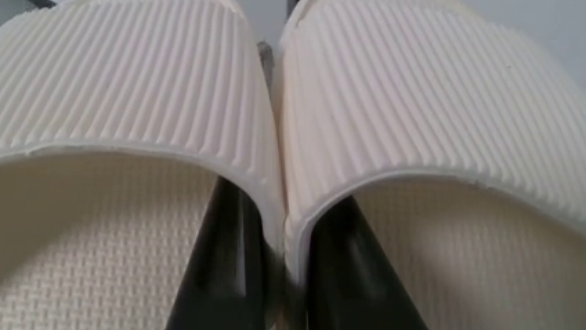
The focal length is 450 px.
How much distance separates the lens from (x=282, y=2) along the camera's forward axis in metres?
0.325

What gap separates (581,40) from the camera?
10.50 inches

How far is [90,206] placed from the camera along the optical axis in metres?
0.123

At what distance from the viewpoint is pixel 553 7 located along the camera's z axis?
0.278 metres

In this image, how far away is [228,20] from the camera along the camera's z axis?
0.146 metres

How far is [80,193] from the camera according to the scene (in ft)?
0.407
